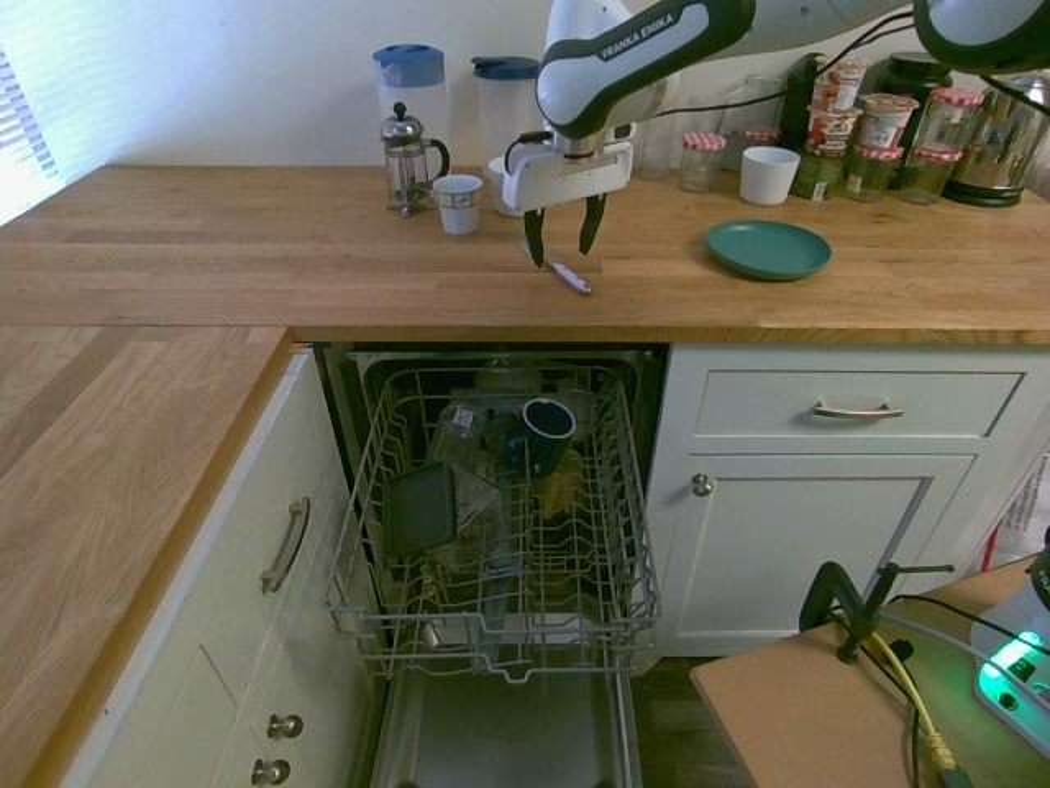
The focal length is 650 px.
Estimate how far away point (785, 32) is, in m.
0.57
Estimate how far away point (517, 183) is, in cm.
84.5
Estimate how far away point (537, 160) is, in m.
0.84
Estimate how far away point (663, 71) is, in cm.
61.7
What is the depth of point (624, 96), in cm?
66.0
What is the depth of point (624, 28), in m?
0.62
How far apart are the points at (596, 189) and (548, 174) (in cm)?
8.9
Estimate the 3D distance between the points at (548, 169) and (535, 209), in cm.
5.6
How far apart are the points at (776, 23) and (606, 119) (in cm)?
19.1
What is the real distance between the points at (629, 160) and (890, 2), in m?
0.42
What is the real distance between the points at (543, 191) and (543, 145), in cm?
5.8
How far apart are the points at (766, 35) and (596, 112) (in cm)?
17.7
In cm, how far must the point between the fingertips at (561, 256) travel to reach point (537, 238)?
7.3
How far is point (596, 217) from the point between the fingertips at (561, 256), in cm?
7.6
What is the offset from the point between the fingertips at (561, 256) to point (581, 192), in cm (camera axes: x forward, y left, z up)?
-7.5, -2.3, 7.3
